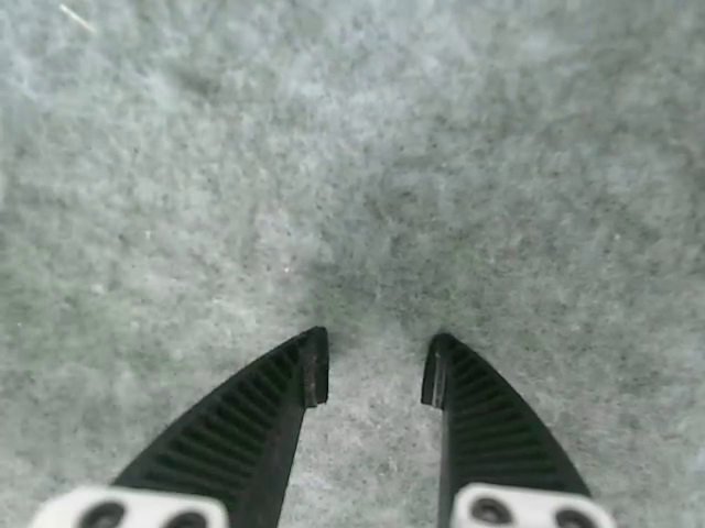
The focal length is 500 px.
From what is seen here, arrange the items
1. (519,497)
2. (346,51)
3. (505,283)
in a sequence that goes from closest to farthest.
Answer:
(519,497), (346,51), (505,283)

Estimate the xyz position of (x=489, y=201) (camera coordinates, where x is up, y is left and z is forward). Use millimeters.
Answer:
(18, -36, 141)

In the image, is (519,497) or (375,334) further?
(375,334)

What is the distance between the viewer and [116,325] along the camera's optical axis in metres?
0.154

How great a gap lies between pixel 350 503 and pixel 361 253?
9.2 cm

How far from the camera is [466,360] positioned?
12.4cm

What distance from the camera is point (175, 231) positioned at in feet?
0.475

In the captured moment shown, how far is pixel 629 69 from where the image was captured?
0.129 metres

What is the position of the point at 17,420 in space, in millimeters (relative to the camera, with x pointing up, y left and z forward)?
(-52, 116, 167)

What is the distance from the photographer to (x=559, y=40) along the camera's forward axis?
127 millimetres

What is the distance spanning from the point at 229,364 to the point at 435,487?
83 millimetres

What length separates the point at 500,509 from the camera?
75mm

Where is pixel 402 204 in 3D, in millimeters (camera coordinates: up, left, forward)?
(17, -12, 141)

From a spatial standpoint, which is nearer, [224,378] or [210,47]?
[210,47]

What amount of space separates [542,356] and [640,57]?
8.9 cm

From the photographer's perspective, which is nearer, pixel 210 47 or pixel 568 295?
pixel 210 47

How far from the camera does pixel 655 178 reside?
5.45 inches

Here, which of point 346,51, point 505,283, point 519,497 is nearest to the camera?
point 519,497

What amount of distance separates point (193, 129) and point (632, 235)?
127 mm

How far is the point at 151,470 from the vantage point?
8.3 cm

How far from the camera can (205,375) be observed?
0.160m

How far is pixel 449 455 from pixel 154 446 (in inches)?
2.09

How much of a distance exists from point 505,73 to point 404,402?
0.338ft
